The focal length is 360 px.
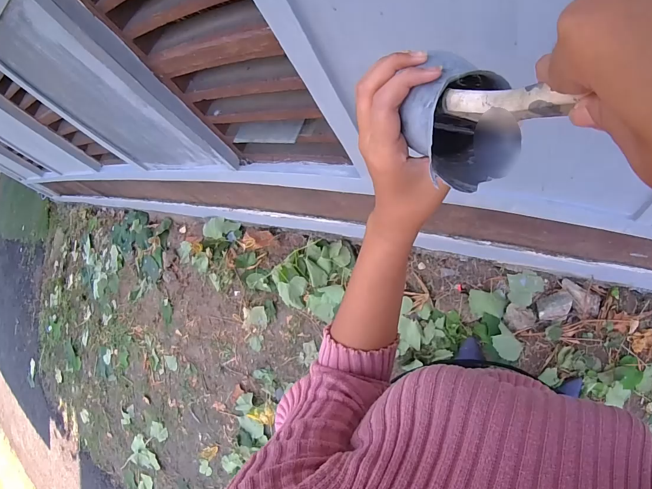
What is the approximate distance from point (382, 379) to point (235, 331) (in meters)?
1.284

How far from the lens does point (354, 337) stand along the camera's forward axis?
0.322m

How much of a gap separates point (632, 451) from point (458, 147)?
24.2 centimetres

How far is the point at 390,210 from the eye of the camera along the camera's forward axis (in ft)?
0.864

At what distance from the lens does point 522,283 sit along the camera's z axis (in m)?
1.124

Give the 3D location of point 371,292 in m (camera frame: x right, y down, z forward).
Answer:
(0.039, 0.041, 0.306)

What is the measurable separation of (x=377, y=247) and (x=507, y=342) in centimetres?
105.0

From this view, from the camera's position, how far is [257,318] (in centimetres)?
150.4

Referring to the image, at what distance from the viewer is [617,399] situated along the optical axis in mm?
895

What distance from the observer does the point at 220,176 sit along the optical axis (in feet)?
3.514

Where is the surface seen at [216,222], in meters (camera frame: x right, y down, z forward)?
(-0.495, -0.102, 1.576)

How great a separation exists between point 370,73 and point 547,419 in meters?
0.256

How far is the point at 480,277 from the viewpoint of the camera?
1.175 m

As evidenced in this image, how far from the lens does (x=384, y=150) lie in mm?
217

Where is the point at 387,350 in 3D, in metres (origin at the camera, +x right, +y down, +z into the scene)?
(0.058, 0.102, 0.334)

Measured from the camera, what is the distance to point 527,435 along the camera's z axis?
17.9 cm

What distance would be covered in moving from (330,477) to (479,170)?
204 mm
